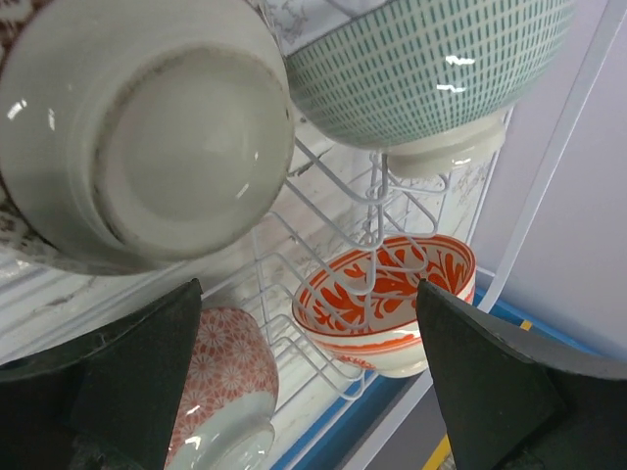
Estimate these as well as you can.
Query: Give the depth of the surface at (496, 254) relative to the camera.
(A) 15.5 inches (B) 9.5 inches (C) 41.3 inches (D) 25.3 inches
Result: (D) 25.3 inches
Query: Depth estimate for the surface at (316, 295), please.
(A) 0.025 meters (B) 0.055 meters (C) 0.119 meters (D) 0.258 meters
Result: (D) 0.258 meters
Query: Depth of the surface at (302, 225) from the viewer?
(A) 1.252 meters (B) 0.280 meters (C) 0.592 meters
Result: (B) 0.280 meters
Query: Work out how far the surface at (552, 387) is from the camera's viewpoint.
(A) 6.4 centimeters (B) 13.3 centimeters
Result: (A) 6.4 centimeters
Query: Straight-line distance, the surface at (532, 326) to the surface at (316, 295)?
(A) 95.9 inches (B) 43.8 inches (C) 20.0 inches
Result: (C) 20.0 inches
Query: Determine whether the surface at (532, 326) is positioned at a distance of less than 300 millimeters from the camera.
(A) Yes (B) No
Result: (B) No
